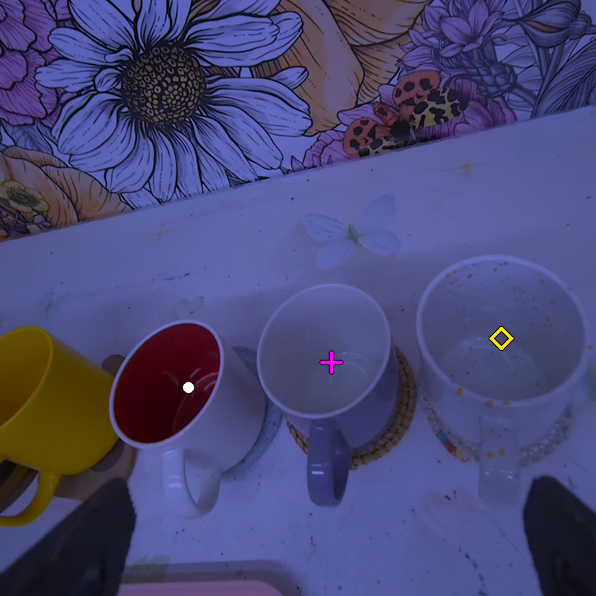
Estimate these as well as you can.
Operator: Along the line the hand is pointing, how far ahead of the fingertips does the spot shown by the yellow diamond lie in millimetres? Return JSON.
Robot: {"result_mm": 186}
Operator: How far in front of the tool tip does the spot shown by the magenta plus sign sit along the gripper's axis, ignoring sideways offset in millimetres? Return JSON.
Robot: {"result_mm": 199}
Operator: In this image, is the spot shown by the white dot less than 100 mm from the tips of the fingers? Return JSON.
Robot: {"result": false}
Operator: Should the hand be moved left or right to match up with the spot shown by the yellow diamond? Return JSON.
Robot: {"result": "right"}
